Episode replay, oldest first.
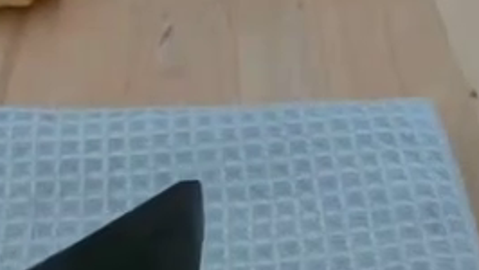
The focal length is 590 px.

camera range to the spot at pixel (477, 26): 25 cm
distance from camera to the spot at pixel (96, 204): 19 cm
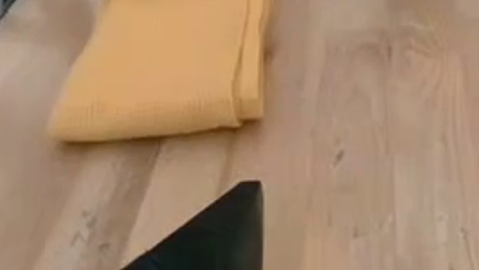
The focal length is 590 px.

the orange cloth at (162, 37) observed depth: 41 cm
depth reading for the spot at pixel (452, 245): 28 cm
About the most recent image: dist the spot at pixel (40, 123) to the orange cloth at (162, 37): 10 cm
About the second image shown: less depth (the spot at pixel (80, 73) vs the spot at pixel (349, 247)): the spot at pixel (349, 247)
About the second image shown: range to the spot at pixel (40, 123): 41 cm
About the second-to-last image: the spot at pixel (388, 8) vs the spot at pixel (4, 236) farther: the spot at pixel (388, 8)
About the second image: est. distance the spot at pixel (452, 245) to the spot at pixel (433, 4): 21 cm
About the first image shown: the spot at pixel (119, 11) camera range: 28 cm
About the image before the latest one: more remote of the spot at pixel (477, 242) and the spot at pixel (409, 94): the spot at pixel (409, 94)
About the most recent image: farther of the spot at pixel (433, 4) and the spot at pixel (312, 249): the spot at pixel (433, 4)
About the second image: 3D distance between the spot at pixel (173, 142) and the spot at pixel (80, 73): 8 cm
